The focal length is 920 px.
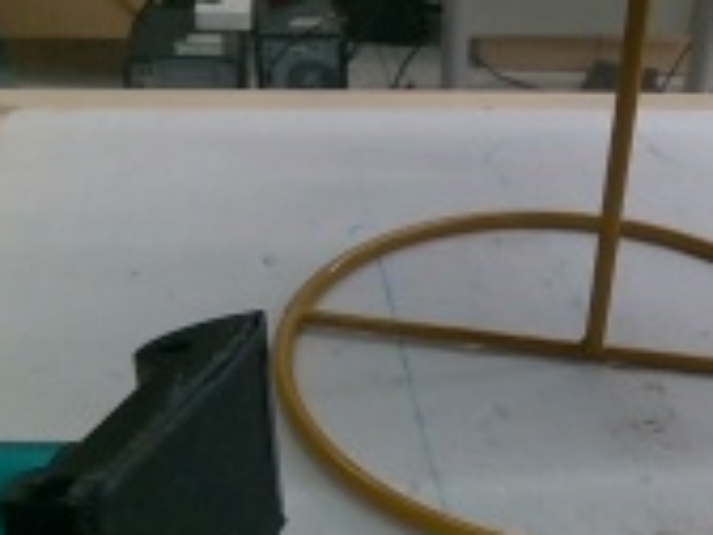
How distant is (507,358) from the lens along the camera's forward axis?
0.244 m

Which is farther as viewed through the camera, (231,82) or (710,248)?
(231,82)

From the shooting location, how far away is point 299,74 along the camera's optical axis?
1.751 meters

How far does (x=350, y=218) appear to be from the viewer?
319mm

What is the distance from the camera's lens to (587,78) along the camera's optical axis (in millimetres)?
2590

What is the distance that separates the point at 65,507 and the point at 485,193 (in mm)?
280

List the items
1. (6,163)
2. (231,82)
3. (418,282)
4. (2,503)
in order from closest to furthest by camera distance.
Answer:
(2,503) < (418,282) < (6,163) < (231,82)

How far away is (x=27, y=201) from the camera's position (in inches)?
13.05

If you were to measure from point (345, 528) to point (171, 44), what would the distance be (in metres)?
1.440

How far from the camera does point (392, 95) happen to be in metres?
0.430

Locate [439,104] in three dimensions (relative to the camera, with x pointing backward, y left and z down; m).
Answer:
(-0.423, -0.039, -0.074)

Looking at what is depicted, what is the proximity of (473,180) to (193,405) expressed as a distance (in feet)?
0.897

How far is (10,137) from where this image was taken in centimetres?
38.2

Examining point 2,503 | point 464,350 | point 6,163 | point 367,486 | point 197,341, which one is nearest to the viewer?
point 2,503

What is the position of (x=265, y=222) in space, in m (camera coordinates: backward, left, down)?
(-0.317, 0.029, -0.014)

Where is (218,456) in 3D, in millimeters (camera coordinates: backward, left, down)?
(-88, 12, 18)

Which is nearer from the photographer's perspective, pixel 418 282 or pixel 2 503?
pixel 2 503

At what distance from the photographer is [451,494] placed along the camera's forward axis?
0.653 feet

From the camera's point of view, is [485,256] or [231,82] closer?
[485,256]

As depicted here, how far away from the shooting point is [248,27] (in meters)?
1.621

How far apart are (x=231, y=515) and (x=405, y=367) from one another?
0.153 meters

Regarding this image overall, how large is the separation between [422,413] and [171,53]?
137.8 cm

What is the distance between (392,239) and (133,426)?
0.221 meters
